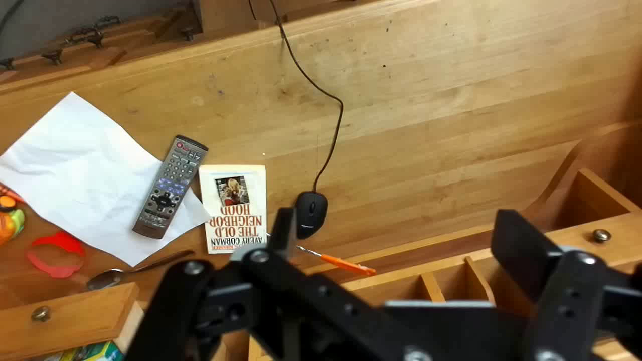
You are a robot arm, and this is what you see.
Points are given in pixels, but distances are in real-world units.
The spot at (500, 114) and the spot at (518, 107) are 1 inch apart.
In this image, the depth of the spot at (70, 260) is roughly 26 inches.
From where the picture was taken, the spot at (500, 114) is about 24 inches away.
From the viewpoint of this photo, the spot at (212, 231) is 26 inches away.
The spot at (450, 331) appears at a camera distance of 3 inches.
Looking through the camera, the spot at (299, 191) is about 26 inches away.
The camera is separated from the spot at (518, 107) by 24 inches.
